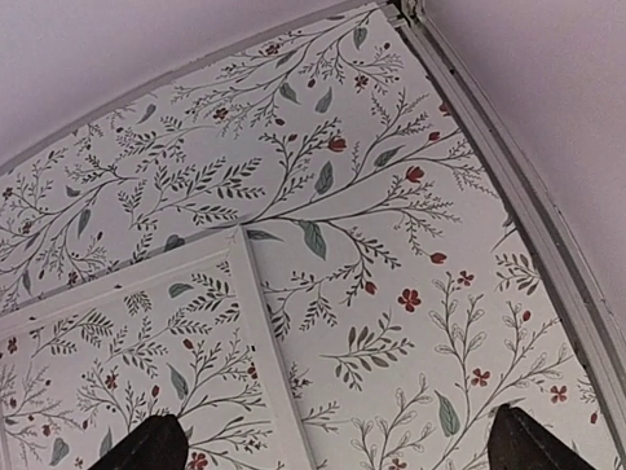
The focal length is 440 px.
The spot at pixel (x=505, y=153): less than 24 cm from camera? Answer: No
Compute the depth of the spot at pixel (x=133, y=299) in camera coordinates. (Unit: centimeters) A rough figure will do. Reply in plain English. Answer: The depth of the spot at pixel (x=133, y=299) is 37 cm.
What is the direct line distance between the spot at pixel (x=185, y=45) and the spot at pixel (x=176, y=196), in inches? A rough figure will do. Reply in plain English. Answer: The spot at pixel (x=185, y=45) and the spot at pixel (x=176, y=196) sit about 7 in from each other.
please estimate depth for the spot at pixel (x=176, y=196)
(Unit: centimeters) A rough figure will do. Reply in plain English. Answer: The z-distance from the camera to the spot at pixel (x=176, y=196) is 40 cm.
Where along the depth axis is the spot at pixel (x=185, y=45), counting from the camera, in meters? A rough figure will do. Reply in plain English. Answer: The z-distance from the camera to the spot at pixel (x=185, y=45) is 0.45 m.
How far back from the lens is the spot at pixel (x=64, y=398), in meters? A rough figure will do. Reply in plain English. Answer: Looking through the camera, the spot at pixel (x=64, y=398) is about 0.35 m away.
